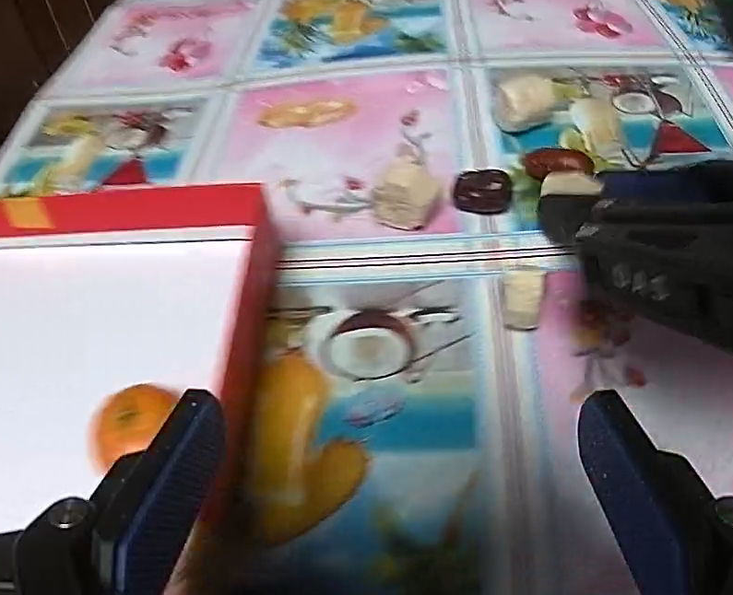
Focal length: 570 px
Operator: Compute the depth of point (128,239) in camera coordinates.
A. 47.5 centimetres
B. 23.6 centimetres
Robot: B.
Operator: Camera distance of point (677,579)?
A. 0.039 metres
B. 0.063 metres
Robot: B.
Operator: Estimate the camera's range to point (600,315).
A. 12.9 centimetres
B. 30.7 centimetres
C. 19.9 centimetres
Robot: C.
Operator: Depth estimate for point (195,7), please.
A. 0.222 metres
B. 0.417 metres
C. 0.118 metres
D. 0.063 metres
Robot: B.
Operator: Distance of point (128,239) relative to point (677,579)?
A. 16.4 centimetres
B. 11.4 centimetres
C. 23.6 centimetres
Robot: C.
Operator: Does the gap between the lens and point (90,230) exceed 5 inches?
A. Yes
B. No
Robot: A.
